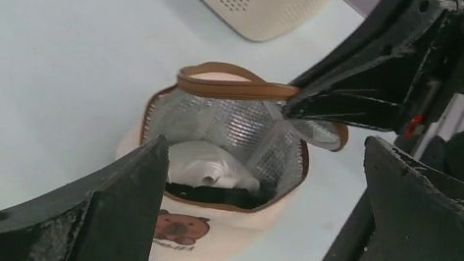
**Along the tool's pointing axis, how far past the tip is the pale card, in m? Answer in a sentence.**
I don't see a pale card.

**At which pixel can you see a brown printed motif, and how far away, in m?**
column 180, row 229, 0.356 meters

